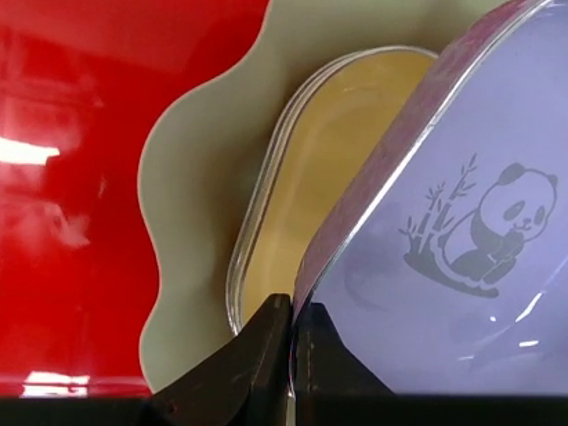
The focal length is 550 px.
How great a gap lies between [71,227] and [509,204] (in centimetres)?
16.9

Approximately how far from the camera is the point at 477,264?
0.177 m

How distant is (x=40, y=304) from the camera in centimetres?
22.9

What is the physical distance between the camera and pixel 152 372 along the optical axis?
185 millimetres

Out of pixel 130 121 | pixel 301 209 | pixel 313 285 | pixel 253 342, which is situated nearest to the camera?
pixel 253 342

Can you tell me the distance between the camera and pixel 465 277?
0.585 ft

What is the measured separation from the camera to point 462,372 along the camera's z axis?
19.2 centimetres

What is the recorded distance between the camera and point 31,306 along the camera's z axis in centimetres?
22.8

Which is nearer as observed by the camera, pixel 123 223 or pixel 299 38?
pixel 299 38

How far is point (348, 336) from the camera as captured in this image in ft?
0.554

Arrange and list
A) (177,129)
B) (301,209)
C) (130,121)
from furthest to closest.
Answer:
(130,121)
(301,209)
(177,129)

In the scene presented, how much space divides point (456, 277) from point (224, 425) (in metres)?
0.132

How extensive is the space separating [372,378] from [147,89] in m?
0.175

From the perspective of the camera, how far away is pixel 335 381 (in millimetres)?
86

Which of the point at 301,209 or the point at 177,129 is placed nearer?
the point at 177,129

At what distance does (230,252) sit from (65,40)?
4.06 inches

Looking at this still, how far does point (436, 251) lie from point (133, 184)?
0.130 metres

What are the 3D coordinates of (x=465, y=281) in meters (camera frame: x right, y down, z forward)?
(0.061, 0.023, 0.179)

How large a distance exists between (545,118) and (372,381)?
4.13 inches

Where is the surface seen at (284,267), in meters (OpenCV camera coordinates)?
(0.000, 0.020, 0.199)

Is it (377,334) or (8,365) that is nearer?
(377,334)

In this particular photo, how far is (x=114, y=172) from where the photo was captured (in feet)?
0.752

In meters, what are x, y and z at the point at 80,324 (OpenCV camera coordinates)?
(-0.087, 0.048, 0.236)
